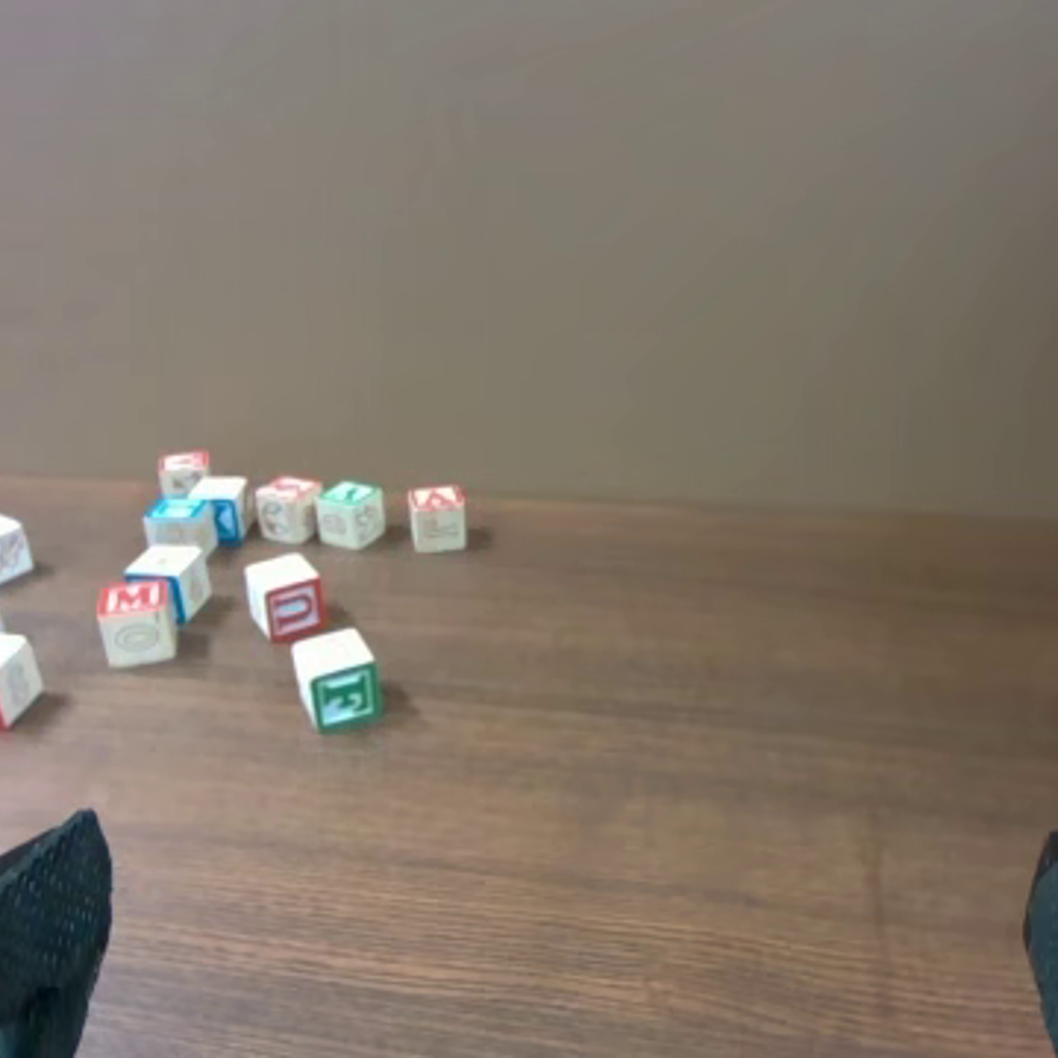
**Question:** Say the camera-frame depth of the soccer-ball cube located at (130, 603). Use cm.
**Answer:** 45.8 cm.

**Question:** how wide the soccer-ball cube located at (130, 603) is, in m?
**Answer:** 0.034 m.

